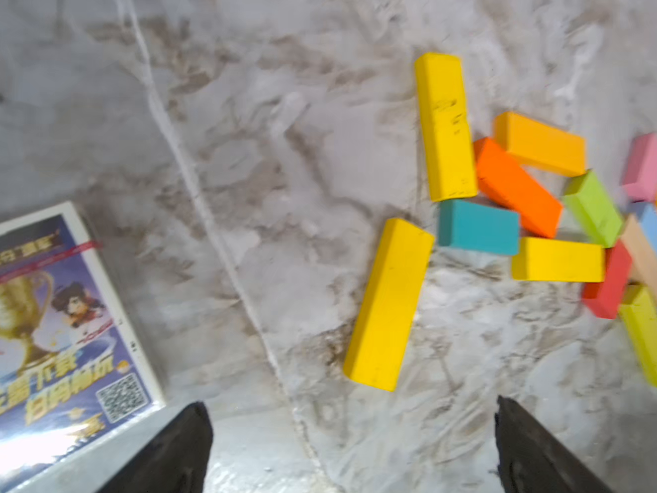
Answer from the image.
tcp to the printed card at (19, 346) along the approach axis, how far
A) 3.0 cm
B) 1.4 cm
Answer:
A) 3.0 cm
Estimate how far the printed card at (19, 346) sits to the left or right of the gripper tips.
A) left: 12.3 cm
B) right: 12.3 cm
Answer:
A) left: 12.3 cm
